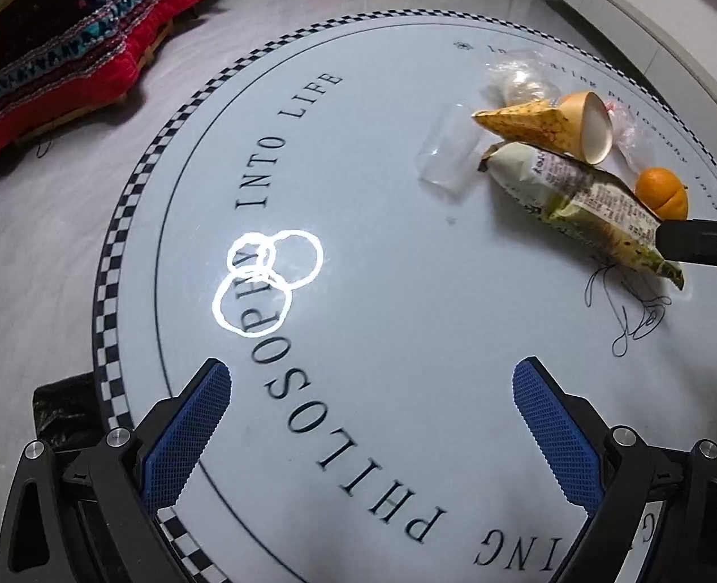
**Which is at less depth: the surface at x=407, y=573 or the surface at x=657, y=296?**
surface at x=407, y=573

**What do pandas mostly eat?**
Bamboo

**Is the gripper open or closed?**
The gripper is open.

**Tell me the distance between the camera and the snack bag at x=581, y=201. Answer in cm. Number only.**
19.7

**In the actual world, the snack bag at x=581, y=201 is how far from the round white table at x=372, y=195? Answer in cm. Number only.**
15.0

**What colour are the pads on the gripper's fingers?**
The pads are blue.

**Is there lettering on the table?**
Yes, there is lettering on the table.

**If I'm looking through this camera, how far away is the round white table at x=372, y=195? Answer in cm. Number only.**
24.4

